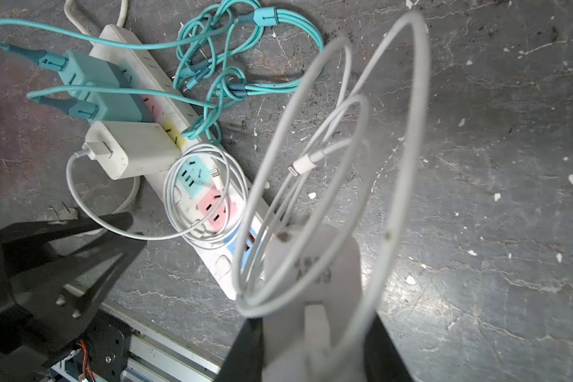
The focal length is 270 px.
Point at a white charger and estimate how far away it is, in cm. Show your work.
Location: (132, 149)
Edges: (130, 177), (132, 122)
Size in the image = √((132 − 130)² + (177 − 122)²) = 55 px
Real size ≈ 5.0 cm
Distance = focal length × real size / size in the image = 270 × 5.0 / 55 = 24.5 cm
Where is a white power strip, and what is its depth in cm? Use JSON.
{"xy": [199, 185], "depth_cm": 26.3}
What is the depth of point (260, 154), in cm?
27.6
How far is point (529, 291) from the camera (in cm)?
21.0
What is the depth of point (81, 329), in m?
0.21
